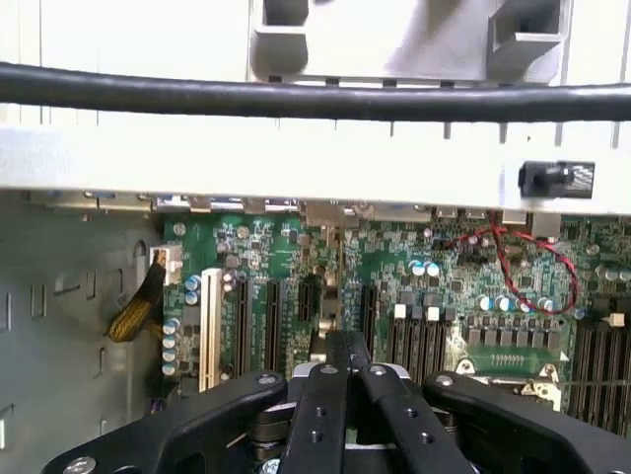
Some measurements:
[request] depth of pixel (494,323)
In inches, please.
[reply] roughly 10.0 inches
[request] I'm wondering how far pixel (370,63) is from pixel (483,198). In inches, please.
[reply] roughly 7.6 inches
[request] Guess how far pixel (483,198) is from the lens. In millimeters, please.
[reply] roughly 100 millimeters
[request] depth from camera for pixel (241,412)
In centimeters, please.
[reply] roughly 9.6 centimeters
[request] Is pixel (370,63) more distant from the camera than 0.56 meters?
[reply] no
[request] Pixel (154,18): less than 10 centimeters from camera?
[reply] no
